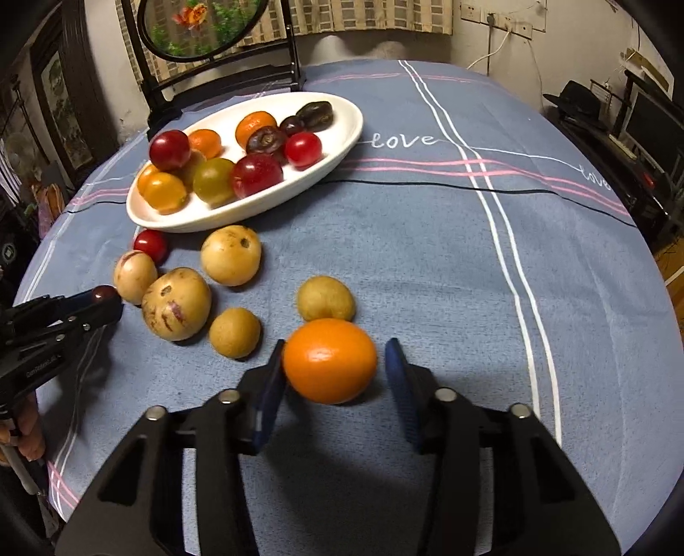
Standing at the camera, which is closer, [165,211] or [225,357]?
[225,357]

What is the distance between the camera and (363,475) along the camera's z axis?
0.093 metres

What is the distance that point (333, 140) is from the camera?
23.5 cm

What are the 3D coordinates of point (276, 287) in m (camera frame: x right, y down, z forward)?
(-0.037, 0.005, 0.153)

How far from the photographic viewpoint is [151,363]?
0.130 metres

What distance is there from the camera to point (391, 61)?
45.1cm

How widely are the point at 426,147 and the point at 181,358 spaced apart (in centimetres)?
25.9

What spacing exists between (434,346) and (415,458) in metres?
0.057

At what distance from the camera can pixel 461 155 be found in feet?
0.662

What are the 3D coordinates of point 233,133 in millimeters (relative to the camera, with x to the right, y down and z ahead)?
(-137, -190, 285)

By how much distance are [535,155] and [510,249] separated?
15.5 cm

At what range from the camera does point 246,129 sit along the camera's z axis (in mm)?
220

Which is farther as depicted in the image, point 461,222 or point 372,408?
point 461,222

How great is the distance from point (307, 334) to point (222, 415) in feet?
0.154

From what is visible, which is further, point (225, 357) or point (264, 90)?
point (264, 90)

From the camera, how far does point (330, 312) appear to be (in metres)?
0.123

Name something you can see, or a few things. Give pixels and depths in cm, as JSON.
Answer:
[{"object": "small orange", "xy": [329, 359], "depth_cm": 9.5}]

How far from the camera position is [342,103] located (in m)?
0.243
